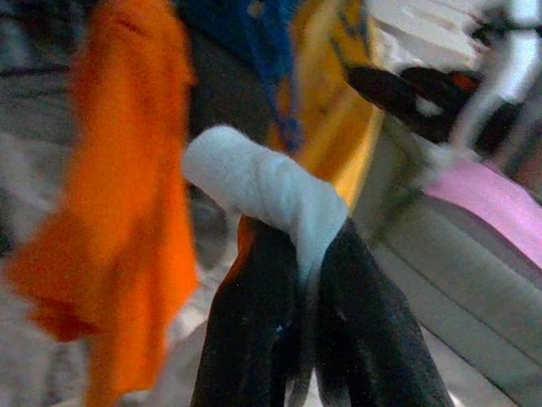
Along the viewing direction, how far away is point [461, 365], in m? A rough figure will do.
1.01 metres

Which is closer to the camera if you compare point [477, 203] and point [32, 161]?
Point [477, 203]

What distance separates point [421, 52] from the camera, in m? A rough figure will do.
0.89 metres

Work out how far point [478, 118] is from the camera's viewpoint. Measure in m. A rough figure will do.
0.23 metres

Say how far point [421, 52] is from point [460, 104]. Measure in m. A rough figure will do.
0.77 metres

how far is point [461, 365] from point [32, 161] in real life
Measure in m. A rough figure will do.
1.40 metres

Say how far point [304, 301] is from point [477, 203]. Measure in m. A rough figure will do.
0.93 metres

